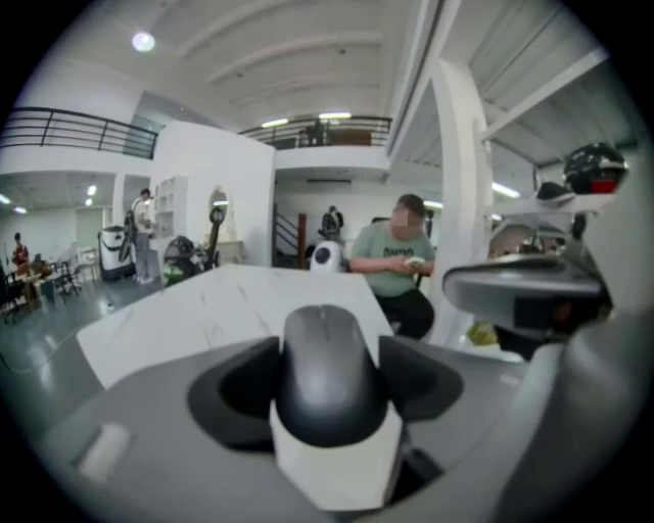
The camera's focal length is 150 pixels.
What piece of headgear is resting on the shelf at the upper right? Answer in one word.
Helmet
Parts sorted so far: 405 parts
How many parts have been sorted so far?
So far, 405 parts have been sorted.
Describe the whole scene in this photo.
A wide fisheye view shows a bright indoor space with white walls, a high ceiling and an upper level with dark railings. A rounded dark grey and white device fills the front, with a pale marble-look table behind it. A seated person is beside the table, and other people and equipment are further back.
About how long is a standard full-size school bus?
About 11 to 12 metres
How far back from the lens is the surface at (383, 144), in feet? Roughly is fine. Say it as you would aloud.
Ten feet
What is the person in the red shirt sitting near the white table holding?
The shirt is green, not red; a small light-coloured object.
What's the depth to the surface at (420, 332), in feet? Roughly is fine. Say it as you would aloud.
Three feet
